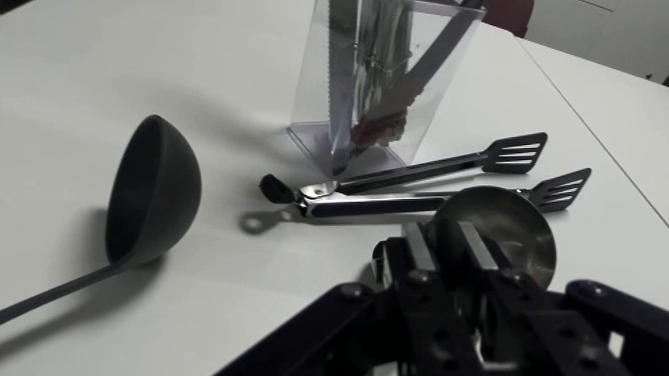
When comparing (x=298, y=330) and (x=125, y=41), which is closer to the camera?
(x=298, y=330)

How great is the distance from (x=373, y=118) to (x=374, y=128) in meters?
0.011

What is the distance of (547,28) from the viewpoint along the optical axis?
1887mm

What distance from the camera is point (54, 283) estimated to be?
26.1 cm

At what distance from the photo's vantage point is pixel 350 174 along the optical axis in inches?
16.54

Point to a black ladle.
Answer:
(156, 189)

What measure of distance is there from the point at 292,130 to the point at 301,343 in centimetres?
36.8

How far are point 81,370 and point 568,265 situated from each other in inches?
14.79

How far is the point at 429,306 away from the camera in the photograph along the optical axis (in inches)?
4.30

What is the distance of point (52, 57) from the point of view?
0.452 metres

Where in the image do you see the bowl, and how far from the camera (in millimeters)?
(522, 230), 320 millimeters

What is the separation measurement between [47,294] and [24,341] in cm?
2.4

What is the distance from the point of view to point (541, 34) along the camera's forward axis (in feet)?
6.236

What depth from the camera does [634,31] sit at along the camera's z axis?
1888mm

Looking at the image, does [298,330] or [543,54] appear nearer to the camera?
[298,330]

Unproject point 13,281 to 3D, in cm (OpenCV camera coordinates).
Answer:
(-17.1, 5.0, 25.6)

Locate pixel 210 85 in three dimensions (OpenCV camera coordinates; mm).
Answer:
(-126, -105, 492)

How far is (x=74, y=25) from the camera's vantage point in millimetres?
517
